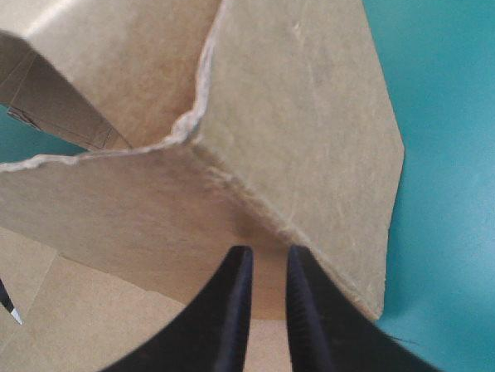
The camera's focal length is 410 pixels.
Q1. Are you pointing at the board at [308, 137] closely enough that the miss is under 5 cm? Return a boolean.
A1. true

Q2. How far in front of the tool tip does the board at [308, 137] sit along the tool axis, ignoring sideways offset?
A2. 23 mm

